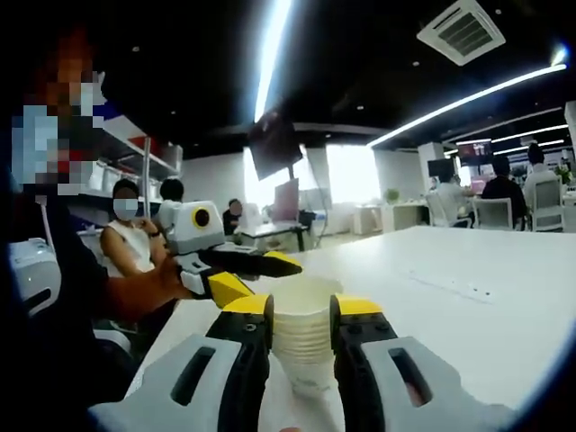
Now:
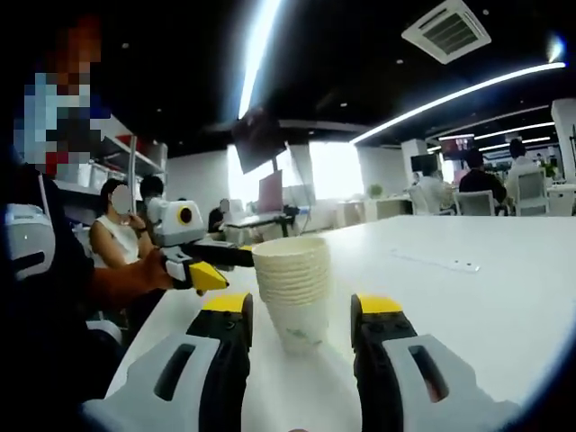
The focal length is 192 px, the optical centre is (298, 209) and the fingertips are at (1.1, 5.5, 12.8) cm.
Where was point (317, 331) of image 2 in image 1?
[325, 379]
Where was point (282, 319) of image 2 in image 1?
[292, 370]
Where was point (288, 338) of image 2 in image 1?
[298, 385]
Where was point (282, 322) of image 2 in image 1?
[293, 370]
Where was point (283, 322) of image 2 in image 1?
[294, 371]
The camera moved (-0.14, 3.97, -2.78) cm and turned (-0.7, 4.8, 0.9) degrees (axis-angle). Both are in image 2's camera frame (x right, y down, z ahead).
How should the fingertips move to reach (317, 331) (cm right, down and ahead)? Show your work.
Match in image 1: (325, 379)
Lens distortion: too large to triangulate
Estimated depth: about 16.0 cm
Right of the camera: about 1.8 cm
Down from the camera: about 12.1 cm
Offset = (right, down, depth) - fingertips = (1.8, 12.1, 16.0) - (1.1, 5.5, 12.8) = (0.7, 6.6, 3.2) cm
Is that point where the fingertips would close? no
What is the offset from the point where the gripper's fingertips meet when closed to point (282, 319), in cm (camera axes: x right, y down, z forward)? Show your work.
Match in image 1: (292, 370)
Lens distortion: too large to triangulate
Estimated depth: about 15.6 cm
Right of the camera: about -1.6 cm
Down from the camera: about 10.2 cm
Offset = (right, down, depth) - fingertips = (-1.6, 10.2, 15.6) - (1.1, 5.5, 12.8) = (-2.7, 4.7, 2.8) cm
Is that point where the fingertips would close? no
